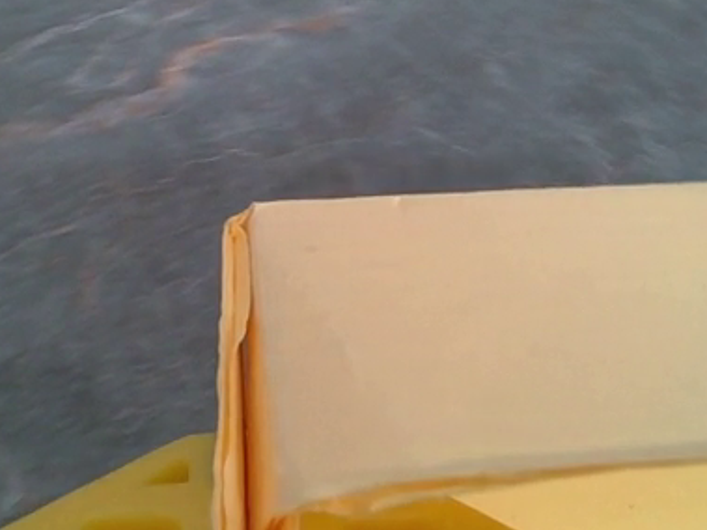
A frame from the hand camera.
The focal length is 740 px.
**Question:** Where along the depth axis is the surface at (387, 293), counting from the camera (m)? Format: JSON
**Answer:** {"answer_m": 0.073}

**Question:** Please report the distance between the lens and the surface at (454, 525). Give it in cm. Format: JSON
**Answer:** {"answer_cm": 7.2}

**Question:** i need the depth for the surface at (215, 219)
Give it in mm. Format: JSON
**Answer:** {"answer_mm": 212}

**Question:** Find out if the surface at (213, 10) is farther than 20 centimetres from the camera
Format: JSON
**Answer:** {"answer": true}

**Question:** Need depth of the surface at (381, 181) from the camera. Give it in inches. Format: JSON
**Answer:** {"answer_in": 9.5}

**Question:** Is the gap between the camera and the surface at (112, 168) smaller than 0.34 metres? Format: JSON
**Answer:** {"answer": true}

